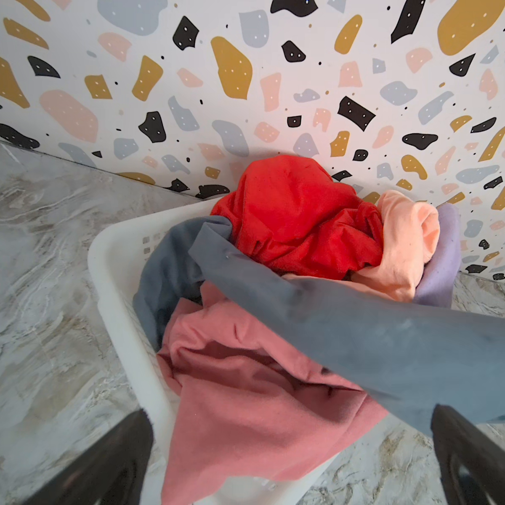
Query: which direction does the white basket at (122, 248) need to go to line up with the gripper, right or left as seen in the picture?
Result: right
Query: Would moving the gripper left take it toward the cloth at (304, 227)?
Result: No
